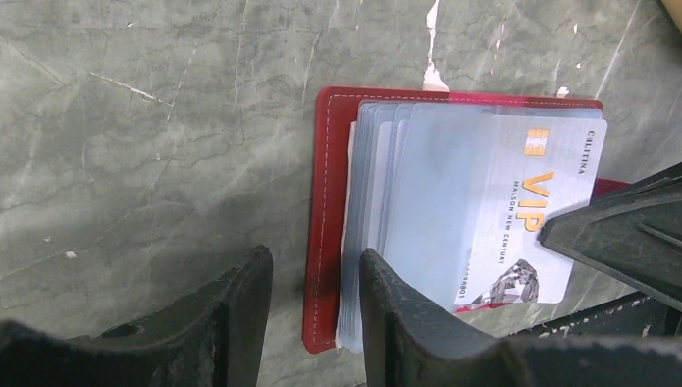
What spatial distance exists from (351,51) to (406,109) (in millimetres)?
28

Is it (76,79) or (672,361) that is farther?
(76,79)

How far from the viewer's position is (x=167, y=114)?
0.405 ft

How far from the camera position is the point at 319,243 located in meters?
0.16

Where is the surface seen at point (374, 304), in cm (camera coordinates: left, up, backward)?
(-0.8, -2.6, -9.7)

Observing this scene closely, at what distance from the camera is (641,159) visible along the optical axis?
0.26m

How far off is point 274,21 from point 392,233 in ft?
0.27

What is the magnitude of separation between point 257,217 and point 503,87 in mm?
120

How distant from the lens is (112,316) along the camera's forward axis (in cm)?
13.1

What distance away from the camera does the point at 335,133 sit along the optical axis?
148mm

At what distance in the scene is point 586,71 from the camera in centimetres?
21.1

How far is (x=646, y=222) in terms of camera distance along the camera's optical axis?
0.17 meters

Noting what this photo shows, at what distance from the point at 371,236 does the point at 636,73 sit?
18.5 centimetres

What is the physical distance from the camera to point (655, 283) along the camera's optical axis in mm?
176

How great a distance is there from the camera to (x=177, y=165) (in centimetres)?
12.9

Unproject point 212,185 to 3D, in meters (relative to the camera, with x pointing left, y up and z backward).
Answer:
(0.041, 0.003, -0.136)

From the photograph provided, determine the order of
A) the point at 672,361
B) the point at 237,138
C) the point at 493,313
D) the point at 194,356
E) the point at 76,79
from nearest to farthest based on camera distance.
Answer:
the point at 672,361 < the point at 194,356 < the point at 76,79 < the point at 237,138 < the point at 493,313

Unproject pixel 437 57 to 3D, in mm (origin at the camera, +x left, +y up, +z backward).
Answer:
(-37, 52, -165)

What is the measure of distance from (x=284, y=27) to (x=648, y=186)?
0.16 metres

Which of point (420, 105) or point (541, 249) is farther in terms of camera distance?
point (541, 249)

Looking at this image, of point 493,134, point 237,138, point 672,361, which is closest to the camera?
point 672,361

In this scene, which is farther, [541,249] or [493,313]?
[493,313]

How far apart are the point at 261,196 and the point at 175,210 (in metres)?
0.03
